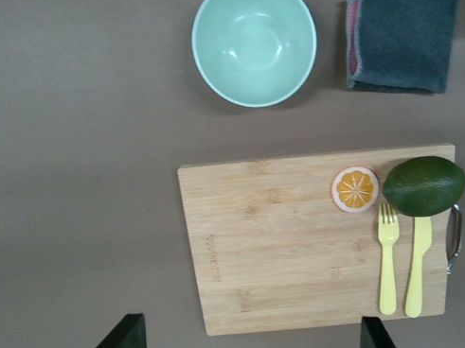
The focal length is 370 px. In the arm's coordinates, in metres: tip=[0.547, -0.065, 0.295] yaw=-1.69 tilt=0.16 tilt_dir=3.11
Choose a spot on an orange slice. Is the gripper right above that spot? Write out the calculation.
Orange slice: pixel (355, 188)
Going straight down, the gripper lands at: (266, 179)
Gap right in the image: about 0.106 m
Gap up in the image: about -0.011 m
Image right, in the arm's axes = (cos(yaw), sin(yaw)) = (cos(-1.69), sin(-1.69)) = (-0.119, -0.993)
Image up, in the arm's axes = (-sin(yaw), cos(yaw)) = (0.993, -0.119)
Move = gap right * image right + gap up * image up = 0.106 * (-0.119, -0.993) + (-0.011) * (0.993, -0.119) = (-0.024, -0.104) m
Goal = tip + move = (0.547, -0.065) + (-0.024, -0.104) = (0.523, -0.169) m
Distance to move = sqrt((-0.024)^2 + (-0.104)^2) = 0.107 m
Lined up (within 0.02 m)? 0.107 >= 0.02, so no
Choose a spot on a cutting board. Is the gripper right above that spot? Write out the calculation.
Cutting board: pixel (285, 261)
Going straight down, the gripper lands at: (266, 179)
Gap right in the image: about 0.022 m
Gap up in the image: about -0.109 m
Image right, in the arm's axes = (cos(yaw), sin(yaw)) = (cos(-1.69), sin(-1.69)) = (-0.119, -0.993)
Image up, in the arm's axes = (-sin(yaw), cos(yaw)) = (0.993, -0.119)
Move = gap right * image right + gap up * image up = 0.022 * (-0.119, -0.993) + (-0.109) * (0.993, -0.119) = (-0.111, -0.009) m
Goal = tip + move = (0.547, -0.065) + (-0.111, -0.009) = (0.436, -0.074) m
Distance to move = sqrt((-0.111)^2 + (-0.009)^2) = 0.111 m
Lined up (within 0.02 m)? 0.111 >= 0.02, so no
